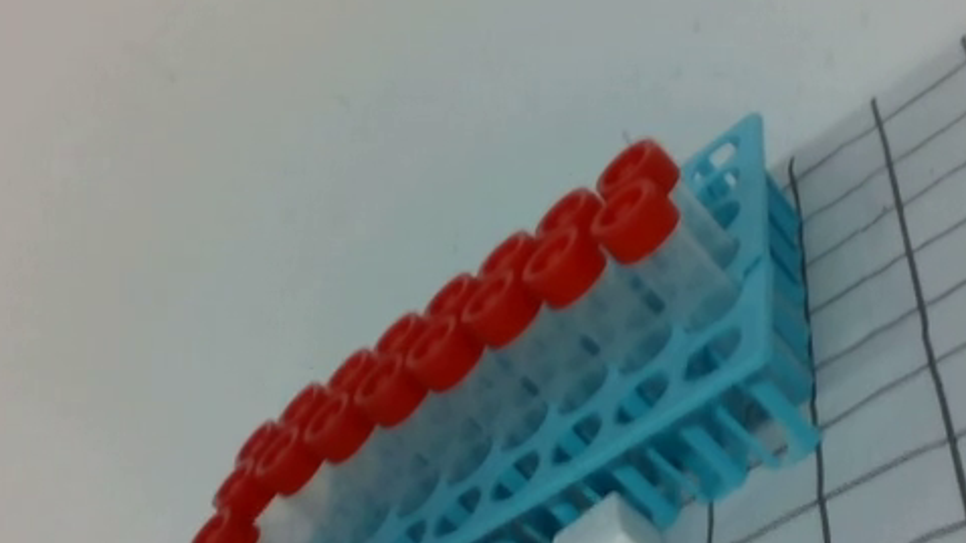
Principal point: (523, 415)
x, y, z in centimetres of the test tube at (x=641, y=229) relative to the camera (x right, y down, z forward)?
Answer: 4.0, -6.5, 41.3
